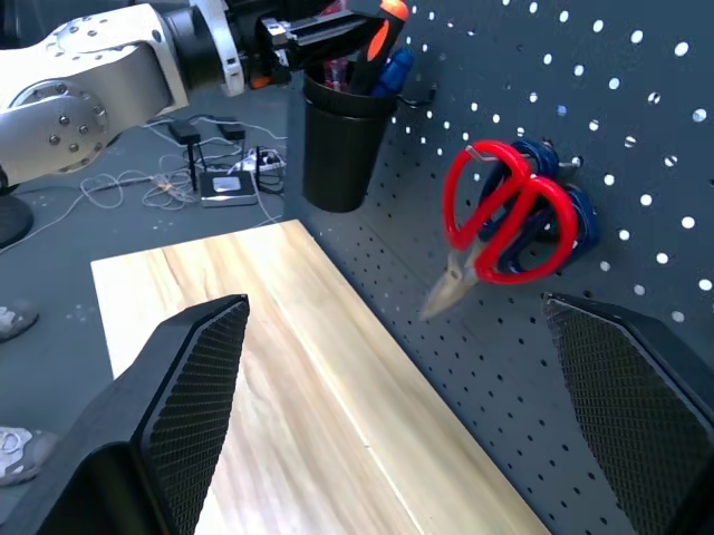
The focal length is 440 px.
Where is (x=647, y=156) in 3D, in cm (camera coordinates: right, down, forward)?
(15.4, -5.8, 22.7)

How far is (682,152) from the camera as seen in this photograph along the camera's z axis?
213mm

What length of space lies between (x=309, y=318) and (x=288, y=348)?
54 mm

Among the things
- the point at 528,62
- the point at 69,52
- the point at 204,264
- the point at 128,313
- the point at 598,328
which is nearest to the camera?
the point at 598,328

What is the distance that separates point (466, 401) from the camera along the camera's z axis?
1.409 ft

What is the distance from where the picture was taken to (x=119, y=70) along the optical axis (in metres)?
0.236

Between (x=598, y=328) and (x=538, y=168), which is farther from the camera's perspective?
(x=538, y=168)

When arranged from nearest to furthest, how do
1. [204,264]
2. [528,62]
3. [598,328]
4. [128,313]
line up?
[598,328]
[528,62]
[128,313]
[204,264]

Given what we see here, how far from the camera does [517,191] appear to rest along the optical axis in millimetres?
252

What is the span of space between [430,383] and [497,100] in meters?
0.299

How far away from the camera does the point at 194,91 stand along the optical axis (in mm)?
278

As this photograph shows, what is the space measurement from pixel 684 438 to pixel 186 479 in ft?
0.245

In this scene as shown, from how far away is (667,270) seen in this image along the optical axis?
0.231 metres

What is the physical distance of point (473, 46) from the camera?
309 mm

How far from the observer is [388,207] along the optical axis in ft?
1.524

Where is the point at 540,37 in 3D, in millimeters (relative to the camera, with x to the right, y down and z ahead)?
(114, -139, 263)

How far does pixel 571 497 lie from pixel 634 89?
0.969 ft

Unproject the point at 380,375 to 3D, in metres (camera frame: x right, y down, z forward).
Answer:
(0.031, 0.116, 0.475)

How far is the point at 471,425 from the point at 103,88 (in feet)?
1.332

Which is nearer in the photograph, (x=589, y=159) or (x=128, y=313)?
(x=589, y=159)

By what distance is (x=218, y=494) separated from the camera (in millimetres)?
358

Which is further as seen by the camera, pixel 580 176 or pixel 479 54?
pixel 479 54

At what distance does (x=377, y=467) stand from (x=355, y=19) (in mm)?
360
